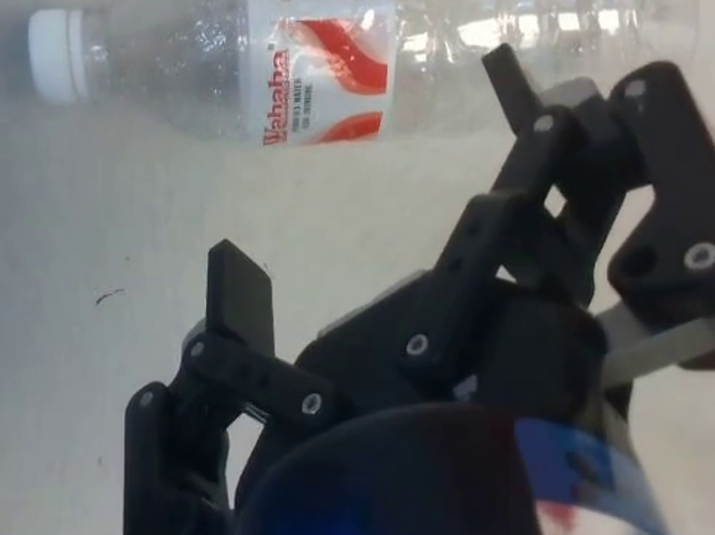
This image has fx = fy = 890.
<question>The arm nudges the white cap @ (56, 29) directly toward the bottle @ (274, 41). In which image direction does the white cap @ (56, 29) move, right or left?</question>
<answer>right</answer>
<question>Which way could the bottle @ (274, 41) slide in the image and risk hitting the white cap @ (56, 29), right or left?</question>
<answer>left</answer>
